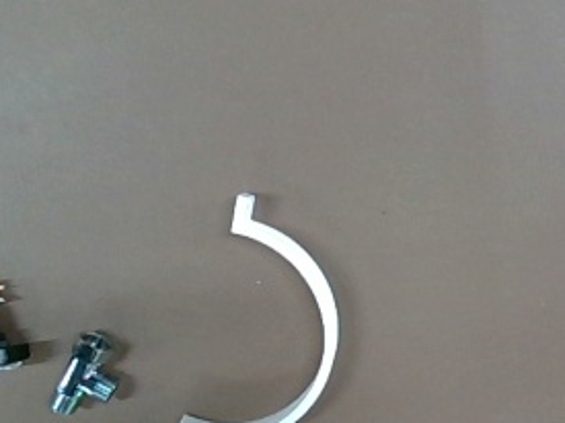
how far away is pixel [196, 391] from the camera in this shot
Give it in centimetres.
57.5cm
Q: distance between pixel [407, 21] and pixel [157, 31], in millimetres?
166mm
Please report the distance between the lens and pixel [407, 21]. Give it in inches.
20.6in
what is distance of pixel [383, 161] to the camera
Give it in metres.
0.537m
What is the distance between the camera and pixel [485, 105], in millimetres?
523mm
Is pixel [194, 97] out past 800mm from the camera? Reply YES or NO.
NO
